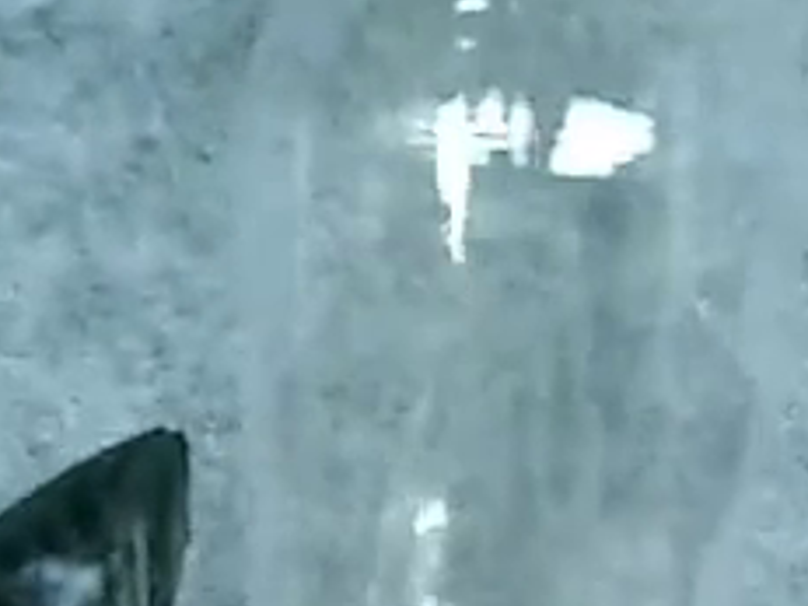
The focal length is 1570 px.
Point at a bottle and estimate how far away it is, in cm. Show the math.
Pixel: (515, 232)
Endpoints: (246, 341), (774, 341)
Size in the image = 774 - 246 = 528 px
Actual size ≈ 4.9 cm
Distance from the camera = focal length × actual size / size in the image = 1570 × 4.9 / 528 = 14.6 cm
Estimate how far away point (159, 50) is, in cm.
13.6
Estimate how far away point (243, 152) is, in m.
0.141
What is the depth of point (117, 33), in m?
0.136
